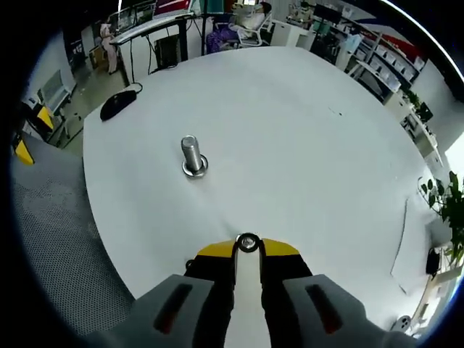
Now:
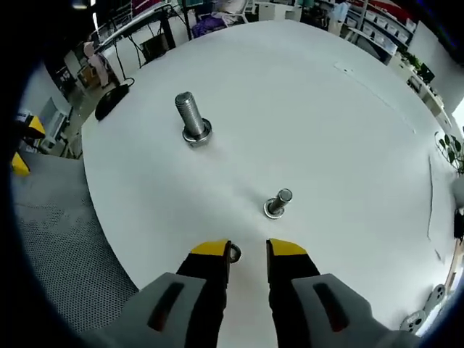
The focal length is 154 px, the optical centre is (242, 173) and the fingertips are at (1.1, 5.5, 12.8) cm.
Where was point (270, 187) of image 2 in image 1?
[247, 224]
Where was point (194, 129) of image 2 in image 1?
[193, 166]
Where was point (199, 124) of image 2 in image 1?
[198, 163]
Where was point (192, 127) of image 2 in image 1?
[191, 164]
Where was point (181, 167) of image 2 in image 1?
[177, 194]
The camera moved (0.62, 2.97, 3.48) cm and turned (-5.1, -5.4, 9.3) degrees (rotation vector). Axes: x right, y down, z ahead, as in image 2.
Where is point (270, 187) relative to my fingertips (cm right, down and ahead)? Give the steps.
In image 1: (247, 224)
Lens distortion: too large to triangulate
Depth by eye ≈ 15.4 cm
Right of the camera = (x - centre x) · depth / focal length = (270 - 242) · 15.4 / 154 = 2.8 cm
Down from the camera = (y - centre y) · depth / focal length = (187 - 173) · 15.4 / 154 = 1.4 cm
From the fingertips = (right, down, depth) - fingertips = (2.8, 1.4, 15.4) - (1.1, 5.5, 12.8) = (1.7, -4.1, 2.6) cm
Between the fingers? no
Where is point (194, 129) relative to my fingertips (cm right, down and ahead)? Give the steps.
In image 1: (193, 166)
Lens distortion: too large to triangulate
Depth by eye ≈ 15.5 cm
Right of the camera ≈ -5.2 cm
Down from the camera ≈ -4.7 cm
From the fingertips = (right, down, depth) - fingertips = (-5.2, -4.7, 15.5) - (1.1, 5.5, 12.8) = (-6.3, -10.2, 2.7) cm
Between the fingers? no
